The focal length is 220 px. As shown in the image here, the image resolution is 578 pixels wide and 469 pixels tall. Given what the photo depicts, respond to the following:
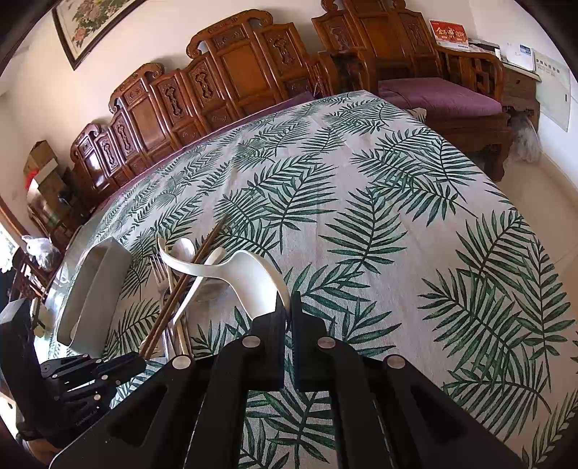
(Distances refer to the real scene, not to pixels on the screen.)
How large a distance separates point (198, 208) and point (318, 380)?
0.33 m

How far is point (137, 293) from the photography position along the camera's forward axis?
0.858 feet

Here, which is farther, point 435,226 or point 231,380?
point 435,226

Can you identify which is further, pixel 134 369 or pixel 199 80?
pixel 199 80

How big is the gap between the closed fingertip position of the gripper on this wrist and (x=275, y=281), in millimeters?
16

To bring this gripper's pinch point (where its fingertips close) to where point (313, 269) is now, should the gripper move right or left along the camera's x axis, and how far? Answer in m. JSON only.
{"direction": "right", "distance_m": 0.021}

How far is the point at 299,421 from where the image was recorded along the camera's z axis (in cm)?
11.7

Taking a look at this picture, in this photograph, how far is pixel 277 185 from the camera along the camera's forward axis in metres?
0.30

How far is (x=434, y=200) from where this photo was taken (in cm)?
19.3

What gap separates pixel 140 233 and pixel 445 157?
53.5 cm

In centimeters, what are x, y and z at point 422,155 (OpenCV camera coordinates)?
(18.2, -11.9, 24.3)

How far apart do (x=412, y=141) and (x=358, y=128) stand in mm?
104

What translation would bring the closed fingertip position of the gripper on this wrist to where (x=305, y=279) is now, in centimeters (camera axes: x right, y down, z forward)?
(1.5, -0.6, 6.3)

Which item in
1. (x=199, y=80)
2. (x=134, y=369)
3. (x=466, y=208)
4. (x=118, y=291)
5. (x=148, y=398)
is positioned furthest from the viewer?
(x=199, y=80)

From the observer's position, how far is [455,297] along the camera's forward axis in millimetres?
131

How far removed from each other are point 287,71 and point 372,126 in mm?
943

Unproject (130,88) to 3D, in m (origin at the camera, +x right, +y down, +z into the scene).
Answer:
(-1.037, -1.023, 0.907)

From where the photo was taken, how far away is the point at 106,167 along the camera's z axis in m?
1.25

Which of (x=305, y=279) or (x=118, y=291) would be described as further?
(x=118, y=291)

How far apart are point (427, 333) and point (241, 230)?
0.22 m

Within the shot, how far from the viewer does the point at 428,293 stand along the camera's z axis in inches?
5.66

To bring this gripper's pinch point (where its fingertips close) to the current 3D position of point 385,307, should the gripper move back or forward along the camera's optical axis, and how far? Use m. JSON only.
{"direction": "forward", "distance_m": 0.022}

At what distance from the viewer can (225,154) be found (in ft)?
1.49

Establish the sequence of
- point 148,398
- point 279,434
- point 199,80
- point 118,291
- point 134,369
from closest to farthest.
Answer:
1. point 148,398
2. point 279,434
3. point 134,369
4. point 118,291
5. point 199,80

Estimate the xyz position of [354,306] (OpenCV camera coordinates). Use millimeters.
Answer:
(51, 48, 161)

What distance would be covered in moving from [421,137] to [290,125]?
28.7cm

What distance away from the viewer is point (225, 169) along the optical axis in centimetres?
39.8
